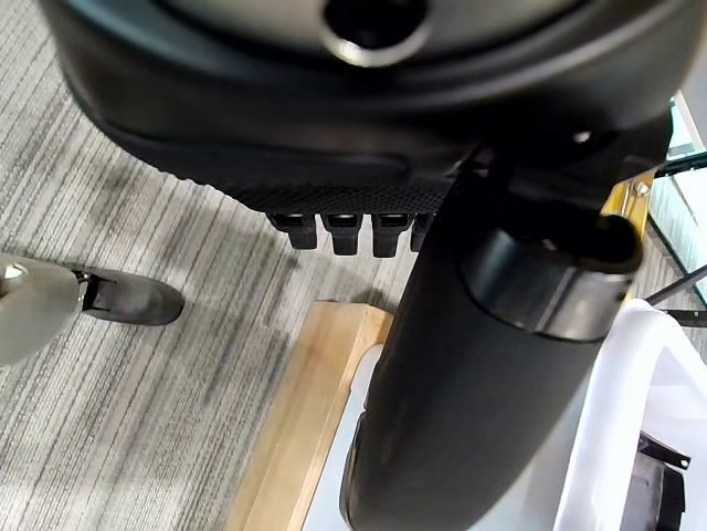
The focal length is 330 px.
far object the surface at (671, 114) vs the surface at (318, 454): the surface at (318, 454)
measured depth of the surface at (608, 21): 4 centimeters
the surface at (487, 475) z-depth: 7 centimeters
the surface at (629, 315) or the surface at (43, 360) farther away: the surface at (43, 360)
